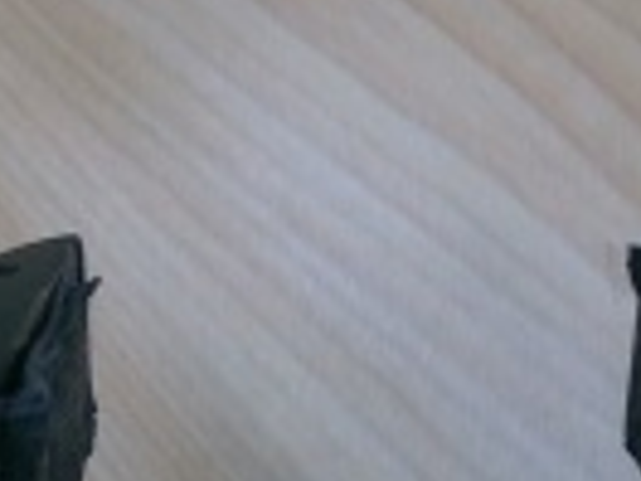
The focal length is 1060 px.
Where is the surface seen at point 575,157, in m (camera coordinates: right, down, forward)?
(0.042, -0.014, 0.177)

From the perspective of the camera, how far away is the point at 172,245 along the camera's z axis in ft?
0.532

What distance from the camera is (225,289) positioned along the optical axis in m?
0.160

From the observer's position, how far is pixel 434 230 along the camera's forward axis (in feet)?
0.552

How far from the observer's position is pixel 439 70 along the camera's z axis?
18.3 cm

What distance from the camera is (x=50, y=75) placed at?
174 millimetres

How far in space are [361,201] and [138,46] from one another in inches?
1.85

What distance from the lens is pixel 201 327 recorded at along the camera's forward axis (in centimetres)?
15.7

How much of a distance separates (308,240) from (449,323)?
25 millimetres

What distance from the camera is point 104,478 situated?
145 millimetres

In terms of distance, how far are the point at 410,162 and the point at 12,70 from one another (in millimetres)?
68

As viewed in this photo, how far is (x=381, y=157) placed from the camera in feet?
0.568

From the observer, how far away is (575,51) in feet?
0.615

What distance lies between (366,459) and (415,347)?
19mm

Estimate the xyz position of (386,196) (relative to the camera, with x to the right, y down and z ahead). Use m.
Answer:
(0.010, -0.007, 0.170)

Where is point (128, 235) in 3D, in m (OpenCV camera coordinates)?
(-0.030, -0.001, 0.162)
